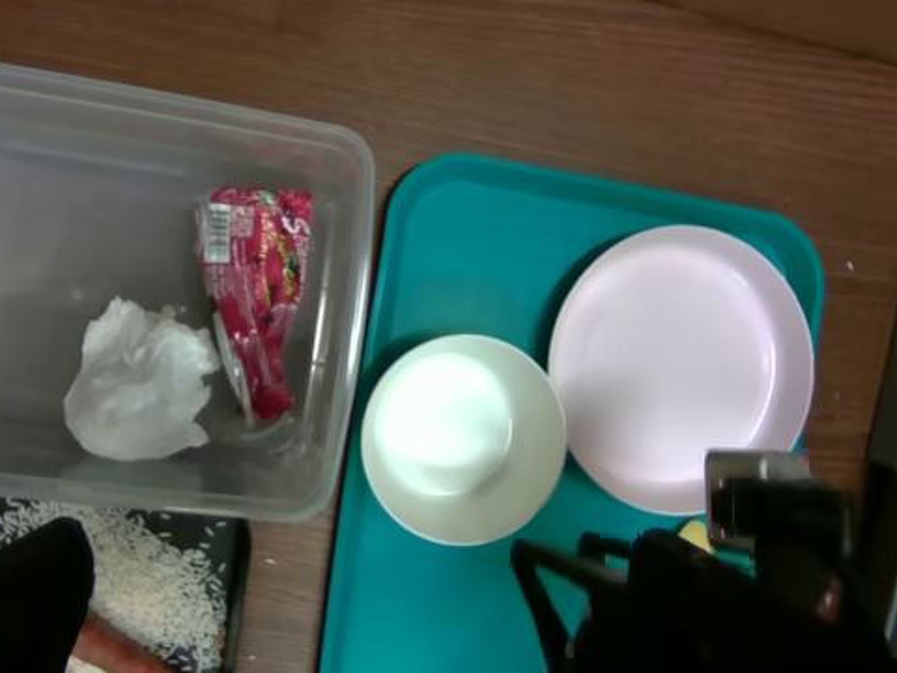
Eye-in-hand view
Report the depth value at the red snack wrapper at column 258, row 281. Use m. About 0.361 meters.
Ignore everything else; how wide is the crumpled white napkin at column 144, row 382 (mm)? Roughly 71 millimeters.
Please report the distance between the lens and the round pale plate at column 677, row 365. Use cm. I'd estimate 41.2 centimeters.
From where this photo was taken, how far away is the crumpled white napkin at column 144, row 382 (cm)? 31.9 centimeters from the camera.
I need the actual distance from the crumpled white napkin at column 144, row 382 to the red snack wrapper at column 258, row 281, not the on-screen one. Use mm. Estimated: 88 millimeters.
